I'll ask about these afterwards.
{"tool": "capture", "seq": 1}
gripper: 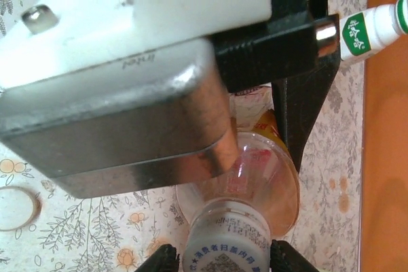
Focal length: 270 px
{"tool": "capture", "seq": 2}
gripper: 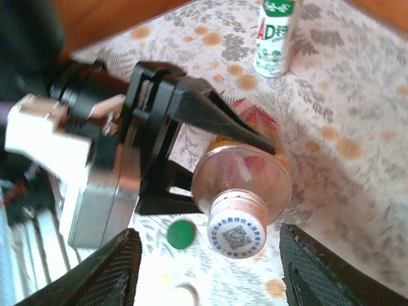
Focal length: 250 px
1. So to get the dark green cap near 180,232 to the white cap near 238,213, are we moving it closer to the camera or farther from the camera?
closer
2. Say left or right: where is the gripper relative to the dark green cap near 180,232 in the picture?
right
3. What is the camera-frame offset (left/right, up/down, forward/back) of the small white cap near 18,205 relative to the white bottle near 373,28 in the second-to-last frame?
left by 37.0 centimeters / down by 20.2 centimeters / back by 7.9 centimeters
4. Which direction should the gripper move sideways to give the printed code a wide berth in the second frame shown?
left
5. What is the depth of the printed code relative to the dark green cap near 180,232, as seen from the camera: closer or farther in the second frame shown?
closer
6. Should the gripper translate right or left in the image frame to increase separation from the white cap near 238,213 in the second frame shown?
left
